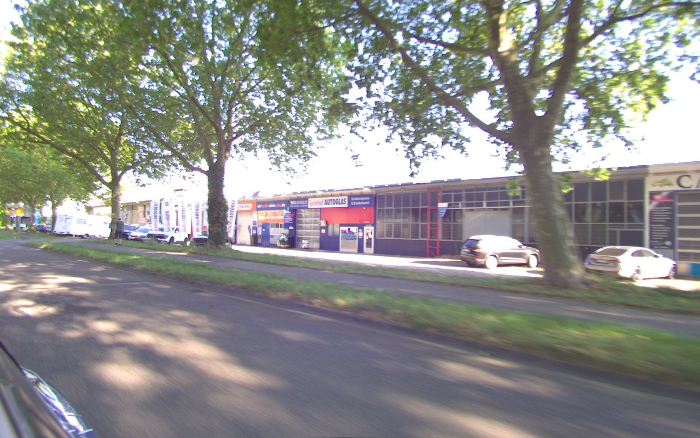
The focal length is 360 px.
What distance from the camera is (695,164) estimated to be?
1690 centimetres

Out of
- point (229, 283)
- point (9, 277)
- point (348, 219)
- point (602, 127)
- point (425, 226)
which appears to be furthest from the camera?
point (348, 219)

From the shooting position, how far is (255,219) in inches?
1604

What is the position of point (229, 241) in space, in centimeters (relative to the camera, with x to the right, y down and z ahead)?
(-619, 123, 1954)

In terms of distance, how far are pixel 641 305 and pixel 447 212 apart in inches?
738

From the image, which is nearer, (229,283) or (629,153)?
(229,283)

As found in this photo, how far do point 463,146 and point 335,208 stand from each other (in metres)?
17.6

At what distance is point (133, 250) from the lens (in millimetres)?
27438

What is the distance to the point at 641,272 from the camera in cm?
1544

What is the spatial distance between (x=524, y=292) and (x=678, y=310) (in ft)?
8.33

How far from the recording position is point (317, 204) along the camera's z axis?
3403 cm

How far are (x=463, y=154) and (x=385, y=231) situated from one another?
15.0 metres

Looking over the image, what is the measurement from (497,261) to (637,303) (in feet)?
42.5

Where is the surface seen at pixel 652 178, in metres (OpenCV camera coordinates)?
(15.58, -1.91, 18.42)

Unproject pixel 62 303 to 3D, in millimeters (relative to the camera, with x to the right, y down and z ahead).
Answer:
(-6223, 1834, 8038)

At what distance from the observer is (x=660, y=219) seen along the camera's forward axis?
59.5 ft

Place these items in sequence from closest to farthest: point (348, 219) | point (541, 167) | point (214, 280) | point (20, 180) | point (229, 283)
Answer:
point (541, 167), point (229, 283), point (214, 280), point (348, 219), point (20, 180)

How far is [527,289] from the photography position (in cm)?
838

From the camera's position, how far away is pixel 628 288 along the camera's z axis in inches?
311

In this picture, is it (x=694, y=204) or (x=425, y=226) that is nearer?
(x=694, y=204)

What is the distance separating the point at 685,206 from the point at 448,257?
41.1ft

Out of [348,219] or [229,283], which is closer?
[229,283]

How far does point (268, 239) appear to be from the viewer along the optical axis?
39.0m
